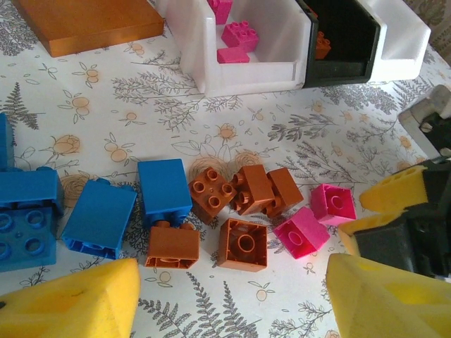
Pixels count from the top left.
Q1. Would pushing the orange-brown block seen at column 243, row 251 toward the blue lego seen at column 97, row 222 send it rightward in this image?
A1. no

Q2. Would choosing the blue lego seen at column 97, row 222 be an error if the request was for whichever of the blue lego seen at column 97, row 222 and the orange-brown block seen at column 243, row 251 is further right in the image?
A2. yes

